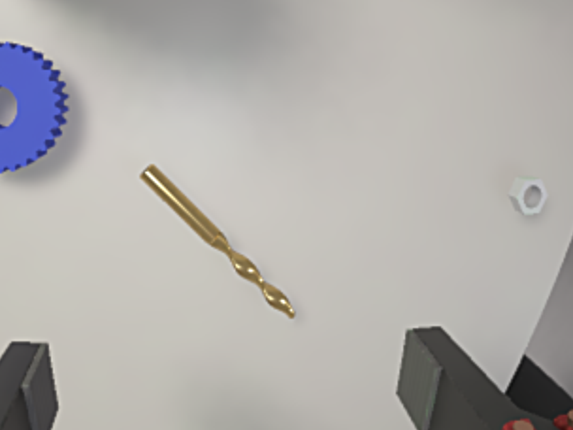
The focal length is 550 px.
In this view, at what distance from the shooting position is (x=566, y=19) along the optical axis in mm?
238

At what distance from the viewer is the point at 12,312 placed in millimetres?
223

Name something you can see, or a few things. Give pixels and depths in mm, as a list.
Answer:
- nut (536, 195): 251 mm

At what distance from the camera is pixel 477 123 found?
0.24 metres

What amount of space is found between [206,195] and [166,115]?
3.6 cm

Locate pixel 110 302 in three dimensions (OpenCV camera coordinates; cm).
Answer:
(-7.6, 3.8, 23.0)

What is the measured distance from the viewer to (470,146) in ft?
0.80

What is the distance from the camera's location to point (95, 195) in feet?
0.72

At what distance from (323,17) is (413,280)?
12.3 centimetres

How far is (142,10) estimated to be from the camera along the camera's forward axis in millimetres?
205

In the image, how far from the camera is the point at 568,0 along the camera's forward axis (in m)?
0.24

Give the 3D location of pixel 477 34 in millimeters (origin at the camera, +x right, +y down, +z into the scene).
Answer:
(87, -80, 232)

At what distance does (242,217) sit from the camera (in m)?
0.23
